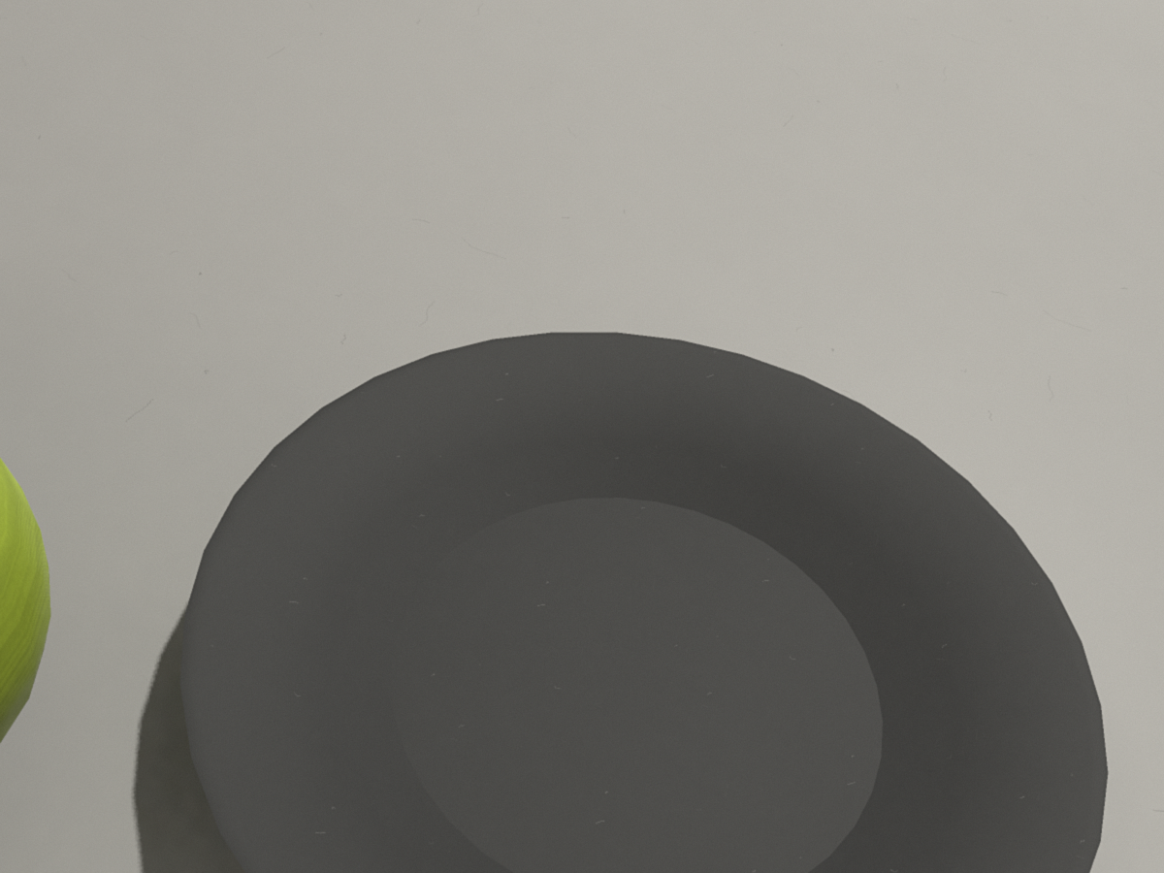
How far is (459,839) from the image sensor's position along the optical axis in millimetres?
241

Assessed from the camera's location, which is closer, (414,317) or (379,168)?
(414,317)

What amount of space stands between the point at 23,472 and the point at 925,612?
19.8cm

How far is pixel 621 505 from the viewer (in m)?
0.305

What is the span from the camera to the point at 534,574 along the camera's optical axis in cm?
28.7

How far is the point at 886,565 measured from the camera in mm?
295

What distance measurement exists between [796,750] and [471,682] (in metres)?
0.066

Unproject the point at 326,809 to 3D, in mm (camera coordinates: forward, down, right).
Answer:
(232, 65, -44)

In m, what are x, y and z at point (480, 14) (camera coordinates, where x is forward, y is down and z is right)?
(0.470, -0.148, -0.036)

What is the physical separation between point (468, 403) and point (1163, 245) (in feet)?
0.804

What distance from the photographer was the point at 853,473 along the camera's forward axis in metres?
0.307

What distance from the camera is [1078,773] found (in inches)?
9.85

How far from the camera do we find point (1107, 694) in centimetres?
29.0

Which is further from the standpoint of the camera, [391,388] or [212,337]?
[212,337]

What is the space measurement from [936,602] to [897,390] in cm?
8.3

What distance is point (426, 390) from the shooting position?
0.302m

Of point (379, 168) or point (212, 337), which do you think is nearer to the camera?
point (212, 337)
